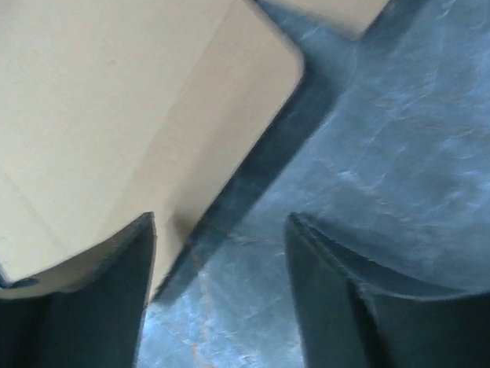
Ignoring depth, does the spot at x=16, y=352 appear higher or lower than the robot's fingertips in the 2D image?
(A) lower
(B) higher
(A) lower
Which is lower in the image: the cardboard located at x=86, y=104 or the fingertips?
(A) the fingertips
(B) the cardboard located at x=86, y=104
(A) the fingertips
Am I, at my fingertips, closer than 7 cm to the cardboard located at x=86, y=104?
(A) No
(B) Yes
(A) No
